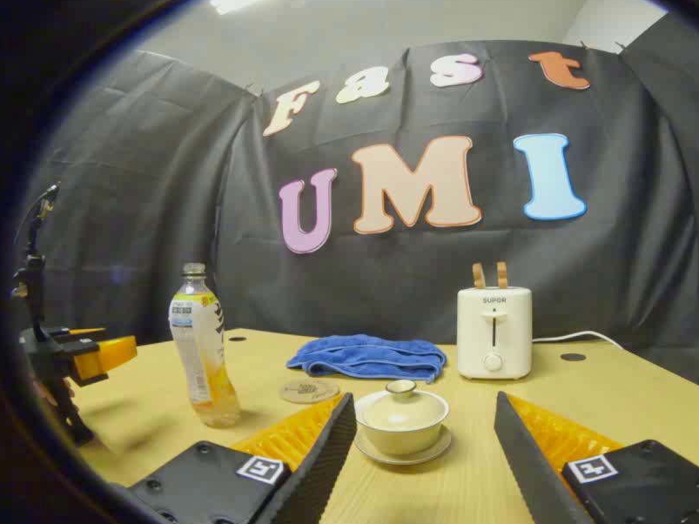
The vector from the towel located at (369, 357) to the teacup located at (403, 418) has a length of 31.2 cm.
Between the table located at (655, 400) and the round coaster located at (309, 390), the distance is 54.6 cm.
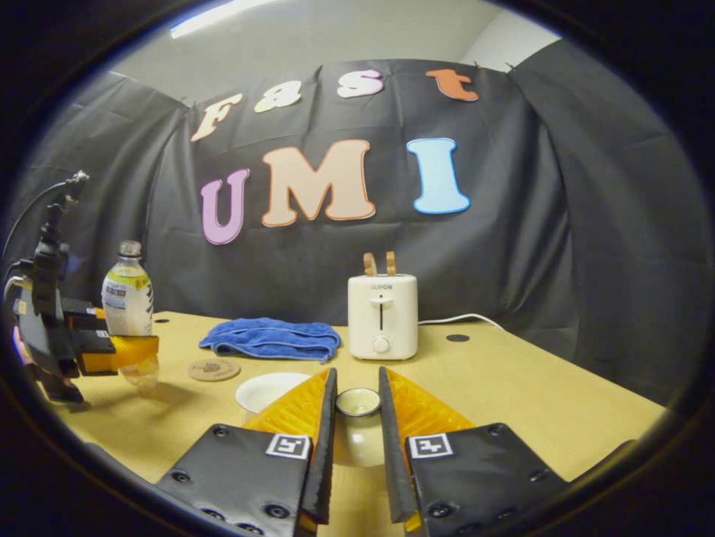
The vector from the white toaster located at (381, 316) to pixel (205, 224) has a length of 81.8 cm.
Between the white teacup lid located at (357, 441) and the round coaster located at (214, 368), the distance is 37.3 cm.
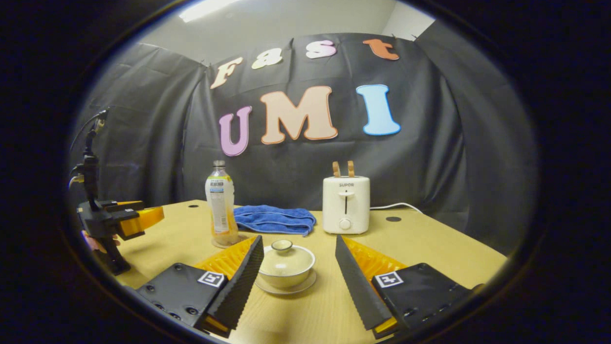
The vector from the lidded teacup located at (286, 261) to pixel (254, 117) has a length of 84.2 cm.
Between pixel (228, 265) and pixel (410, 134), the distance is 80.6 cm.
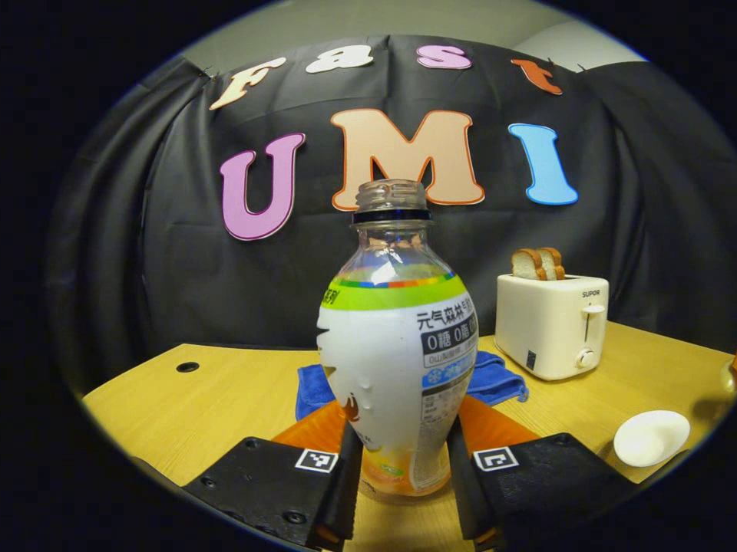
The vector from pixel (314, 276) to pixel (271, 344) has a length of 22.9 cm.
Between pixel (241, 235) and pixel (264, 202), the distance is 10.7 cm.
